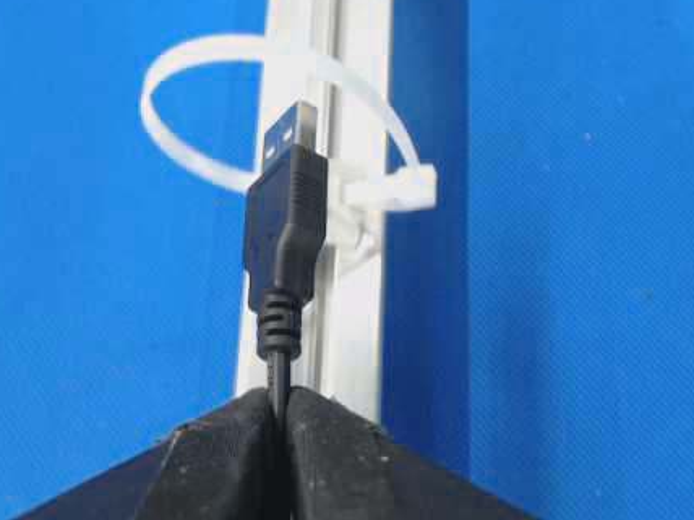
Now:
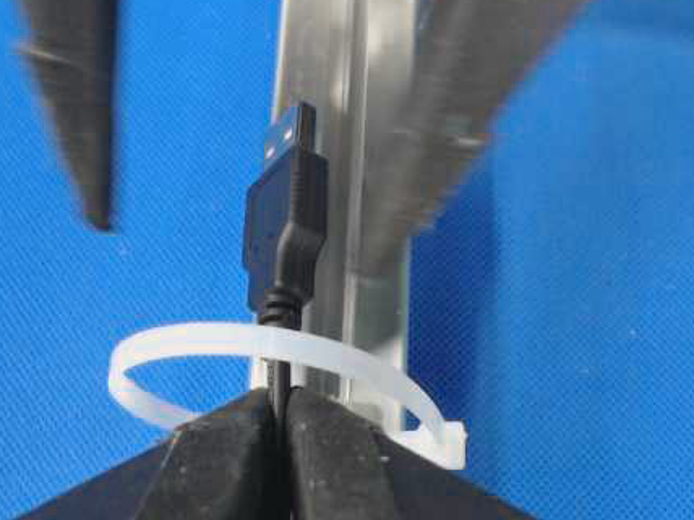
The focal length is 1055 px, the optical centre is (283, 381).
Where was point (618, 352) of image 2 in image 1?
[576, 153]
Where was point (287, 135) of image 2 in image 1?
moved
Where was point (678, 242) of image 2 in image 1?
[629, 65]
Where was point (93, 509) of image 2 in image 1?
on the gripper
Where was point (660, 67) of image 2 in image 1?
out of view
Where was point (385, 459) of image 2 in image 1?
on the gripper
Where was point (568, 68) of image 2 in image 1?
out of view
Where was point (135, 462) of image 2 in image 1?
on the gripper
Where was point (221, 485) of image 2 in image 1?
on the gripper
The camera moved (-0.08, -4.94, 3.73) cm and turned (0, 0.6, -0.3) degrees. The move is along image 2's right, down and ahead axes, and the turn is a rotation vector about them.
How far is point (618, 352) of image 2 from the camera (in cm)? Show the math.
Match in image 1: (576, 153)
Lens distortion: small
With the camera's turn undone = (576, 153) rotated by (0, -0.6, 0.3) degrees = (565, 155)
Parallax in y = 155 - 352 = -197 px
Pixels from centre = 155 - 381 = -226 px
Depth = (focal length * move down - pixels from centre * move ahead) / parallax = (1055 * (-4.94) - (-226) * 3.73) / (-197) = (-5211.7 - (-842.98)) / (-197) = -4368.72 / (-197) = 22.2 cm
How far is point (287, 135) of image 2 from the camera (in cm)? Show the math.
Match in image 1: it moved, so can't triangulate
Depth: about 15.5 cm
